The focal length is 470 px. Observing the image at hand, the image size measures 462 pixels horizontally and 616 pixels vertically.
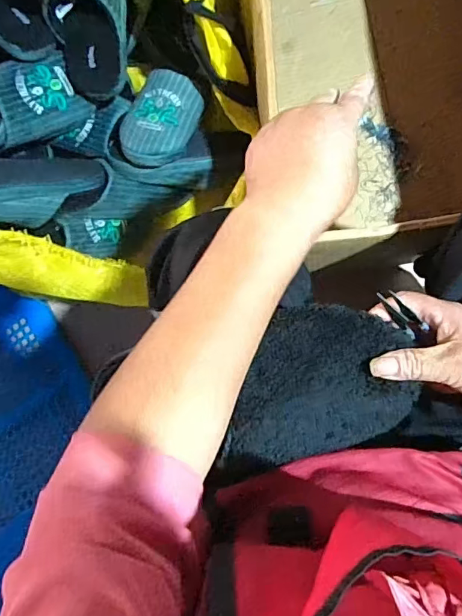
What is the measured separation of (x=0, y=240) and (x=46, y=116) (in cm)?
20.8

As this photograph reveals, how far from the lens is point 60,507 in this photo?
258mm

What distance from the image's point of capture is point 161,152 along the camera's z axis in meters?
0.719

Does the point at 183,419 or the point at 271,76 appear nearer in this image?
the point at 183,419

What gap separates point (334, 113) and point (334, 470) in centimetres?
26.3

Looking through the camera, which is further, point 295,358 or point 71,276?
point 71,276

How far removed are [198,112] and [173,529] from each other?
2.149 feet

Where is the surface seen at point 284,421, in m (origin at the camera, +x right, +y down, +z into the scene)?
(0.041, 0.086, 0.362)

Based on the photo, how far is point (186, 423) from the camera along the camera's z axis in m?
0.283

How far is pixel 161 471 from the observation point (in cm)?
27.3

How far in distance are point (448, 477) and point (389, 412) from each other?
0.060 meters

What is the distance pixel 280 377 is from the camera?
366 millimetres

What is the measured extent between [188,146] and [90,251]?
0.239m

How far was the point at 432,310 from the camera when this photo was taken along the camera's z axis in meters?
0.354

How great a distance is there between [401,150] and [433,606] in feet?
2.355

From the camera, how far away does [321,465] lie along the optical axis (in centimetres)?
36.7

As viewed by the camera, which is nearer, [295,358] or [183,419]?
[183,419]

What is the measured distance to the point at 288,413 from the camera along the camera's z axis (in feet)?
1.187

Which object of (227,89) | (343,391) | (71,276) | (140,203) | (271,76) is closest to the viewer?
(343,391)

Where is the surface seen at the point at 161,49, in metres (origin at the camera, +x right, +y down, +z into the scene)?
(-0.121, -0.454, 0.821)

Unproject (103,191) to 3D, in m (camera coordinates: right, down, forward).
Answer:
(-0.206, -0.190, 0.778)

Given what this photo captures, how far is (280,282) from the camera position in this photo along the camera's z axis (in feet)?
1.007

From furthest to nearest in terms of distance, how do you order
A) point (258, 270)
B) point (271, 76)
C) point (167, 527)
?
point (271, 76)
point (258, 270)
point (167, 527)
